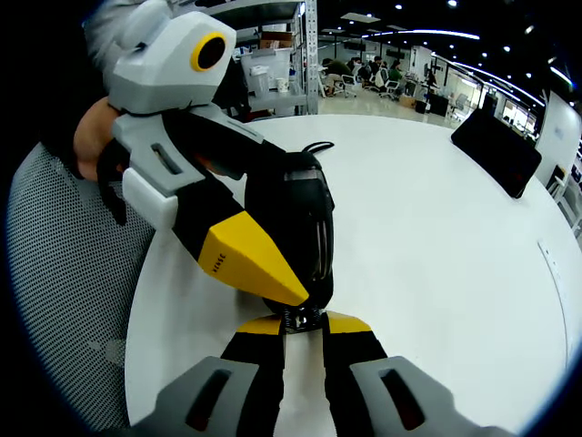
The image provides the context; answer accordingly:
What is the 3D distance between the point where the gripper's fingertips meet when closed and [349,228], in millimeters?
85

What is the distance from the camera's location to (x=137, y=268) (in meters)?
0.17

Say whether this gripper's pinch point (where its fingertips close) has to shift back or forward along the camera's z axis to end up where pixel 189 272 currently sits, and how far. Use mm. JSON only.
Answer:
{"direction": "forward", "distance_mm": 23}

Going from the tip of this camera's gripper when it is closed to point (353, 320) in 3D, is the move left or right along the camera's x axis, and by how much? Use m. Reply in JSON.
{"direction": "right", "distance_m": 0.025}

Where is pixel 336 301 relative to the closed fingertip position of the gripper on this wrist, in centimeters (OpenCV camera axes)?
(2.4, -0.6, 0.3)

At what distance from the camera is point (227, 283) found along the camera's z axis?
74 mm

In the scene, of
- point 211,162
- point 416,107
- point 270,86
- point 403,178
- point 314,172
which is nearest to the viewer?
point 314,172

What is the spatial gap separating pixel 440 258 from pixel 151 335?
0.870 feet

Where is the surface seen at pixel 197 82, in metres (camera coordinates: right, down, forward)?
(-0.061, -0.086, 0.082)

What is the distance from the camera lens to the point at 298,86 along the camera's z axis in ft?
3.11

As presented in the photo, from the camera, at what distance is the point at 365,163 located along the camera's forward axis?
24.9cm

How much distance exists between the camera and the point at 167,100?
7.4cm

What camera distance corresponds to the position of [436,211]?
0.595ft

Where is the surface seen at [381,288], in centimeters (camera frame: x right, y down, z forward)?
(6.3, 4.9, 13.1)

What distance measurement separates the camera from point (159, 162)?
64mm

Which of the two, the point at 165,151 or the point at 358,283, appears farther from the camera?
the point at 358,283

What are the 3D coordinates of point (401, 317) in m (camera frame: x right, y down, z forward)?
(0.075, 0.068, 0.114)

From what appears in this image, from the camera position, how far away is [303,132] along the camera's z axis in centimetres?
33.3

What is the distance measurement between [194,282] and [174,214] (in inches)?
4.04

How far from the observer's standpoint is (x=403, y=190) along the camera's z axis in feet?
0.68

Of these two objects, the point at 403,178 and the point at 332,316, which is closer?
the point at 332,316

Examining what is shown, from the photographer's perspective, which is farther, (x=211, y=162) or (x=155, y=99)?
(x=211, y=162)

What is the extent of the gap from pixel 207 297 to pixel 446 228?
239 millimetres

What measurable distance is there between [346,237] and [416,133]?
1.185ft

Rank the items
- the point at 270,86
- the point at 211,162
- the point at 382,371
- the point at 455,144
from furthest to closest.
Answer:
1. the point at 270,86
2. the point at 455,144
3. the point at 211,162
4. the point at 382,371

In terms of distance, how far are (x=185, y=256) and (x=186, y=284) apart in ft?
0.10

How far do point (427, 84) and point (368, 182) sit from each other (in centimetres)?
483.6
